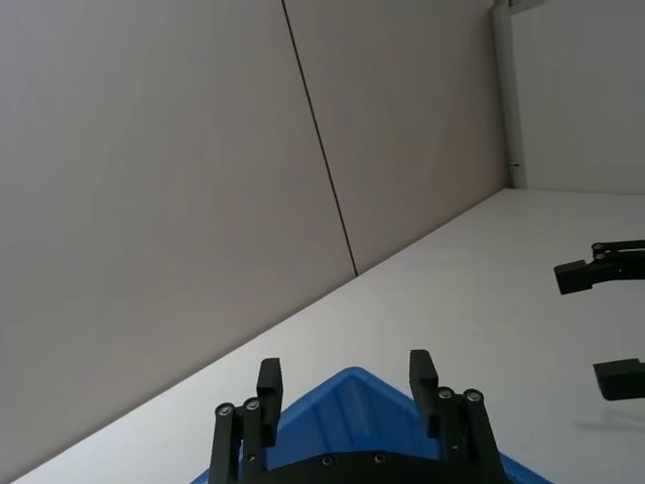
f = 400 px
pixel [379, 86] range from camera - 24.7 in
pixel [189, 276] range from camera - 19.3 in
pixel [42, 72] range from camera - 15.0 in
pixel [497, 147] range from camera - 33.1 in
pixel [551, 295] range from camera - 18.4 in
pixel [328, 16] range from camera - 21.9 in
